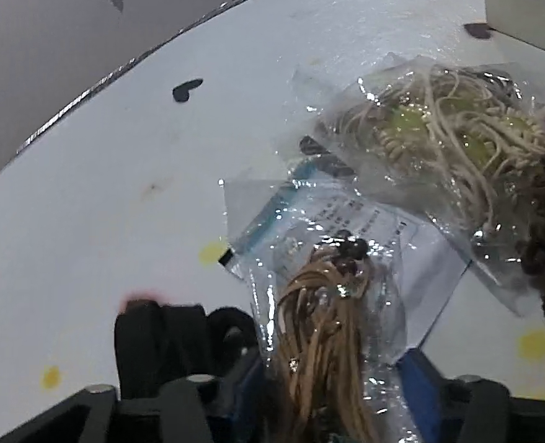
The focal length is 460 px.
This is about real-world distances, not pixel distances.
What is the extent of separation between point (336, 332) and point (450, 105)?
0.106m

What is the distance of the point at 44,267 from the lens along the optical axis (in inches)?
10.91

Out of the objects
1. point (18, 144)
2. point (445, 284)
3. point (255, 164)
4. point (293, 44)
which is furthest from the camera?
point (18, 144)

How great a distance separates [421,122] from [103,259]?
0.622 ft

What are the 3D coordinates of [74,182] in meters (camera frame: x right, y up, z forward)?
(-0.151, 0.031, 0.326)

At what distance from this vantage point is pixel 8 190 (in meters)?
0.365

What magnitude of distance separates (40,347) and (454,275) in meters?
0.221

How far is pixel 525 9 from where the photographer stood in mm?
243

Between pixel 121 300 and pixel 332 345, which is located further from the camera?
pixel 121 300

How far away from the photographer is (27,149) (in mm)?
401

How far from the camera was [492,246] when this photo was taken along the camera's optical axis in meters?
0.157

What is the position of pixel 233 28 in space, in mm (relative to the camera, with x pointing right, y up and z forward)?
(-40, 178, 402)

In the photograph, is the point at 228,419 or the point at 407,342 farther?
the point at 407,342

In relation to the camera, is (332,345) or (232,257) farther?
(232,257)

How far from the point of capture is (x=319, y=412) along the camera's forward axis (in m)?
0.136

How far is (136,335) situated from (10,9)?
94.7cm

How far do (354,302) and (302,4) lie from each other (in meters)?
0.328

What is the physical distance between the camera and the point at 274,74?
1.060ft

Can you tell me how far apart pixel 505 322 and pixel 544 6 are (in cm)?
20.3

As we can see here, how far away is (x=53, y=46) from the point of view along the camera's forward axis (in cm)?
88.8

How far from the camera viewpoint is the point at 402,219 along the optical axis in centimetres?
19.0

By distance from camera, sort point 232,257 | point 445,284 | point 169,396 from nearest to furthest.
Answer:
point 169,396
point 445,284
point 232,257

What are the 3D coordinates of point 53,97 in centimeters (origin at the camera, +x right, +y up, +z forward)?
(-50.4, 28.5, 94.6)
